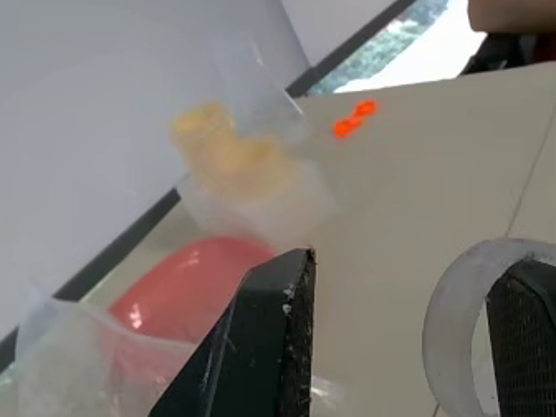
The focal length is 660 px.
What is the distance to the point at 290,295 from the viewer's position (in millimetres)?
79

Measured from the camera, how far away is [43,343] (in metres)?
0.465

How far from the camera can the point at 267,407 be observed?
2.47 inches

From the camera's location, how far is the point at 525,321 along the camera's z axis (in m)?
0.083

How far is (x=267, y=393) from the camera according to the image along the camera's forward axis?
0.064m

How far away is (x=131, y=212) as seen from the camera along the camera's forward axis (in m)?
0.840

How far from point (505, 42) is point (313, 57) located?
31.2 centimetres

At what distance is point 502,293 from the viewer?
9.6cm

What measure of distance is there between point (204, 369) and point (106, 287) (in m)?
0.564

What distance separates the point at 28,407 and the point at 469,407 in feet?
1.339

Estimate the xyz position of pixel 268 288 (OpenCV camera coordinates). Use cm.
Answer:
(-0.1, 1.0, 8.1)

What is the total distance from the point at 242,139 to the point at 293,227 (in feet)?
0.314

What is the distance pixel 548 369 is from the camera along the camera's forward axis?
2.83 inches

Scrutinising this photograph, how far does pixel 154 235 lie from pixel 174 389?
60.0 cm

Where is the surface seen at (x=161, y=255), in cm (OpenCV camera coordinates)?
(-10.8, 4.5, 62.0)

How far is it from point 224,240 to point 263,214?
0.044 metres

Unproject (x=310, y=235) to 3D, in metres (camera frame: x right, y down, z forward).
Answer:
(0.028, 0.024, 0.557)

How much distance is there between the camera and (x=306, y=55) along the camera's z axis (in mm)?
1078
